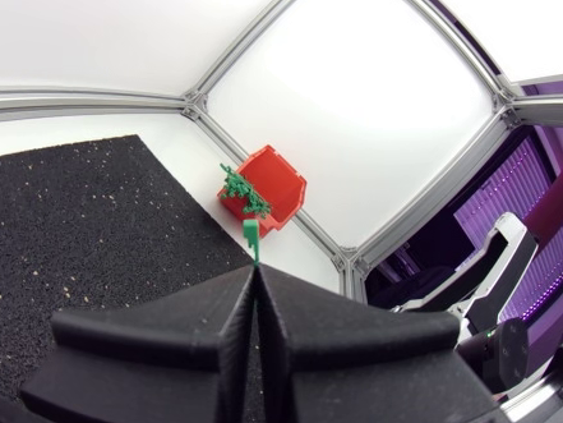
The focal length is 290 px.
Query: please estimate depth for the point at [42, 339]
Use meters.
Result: 0.163 meters
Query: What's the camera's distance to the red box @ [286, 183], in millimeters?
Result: 748 millimeters
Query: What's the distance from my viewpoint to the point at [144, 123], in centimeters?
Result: 58.4 centimeters
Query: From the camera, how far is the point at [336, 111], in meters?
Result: 0.791 meters
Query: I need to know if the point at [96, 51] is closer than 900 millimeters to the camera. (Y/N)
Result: Y
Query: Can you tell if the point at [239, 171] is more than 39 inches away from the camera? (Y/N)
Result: N
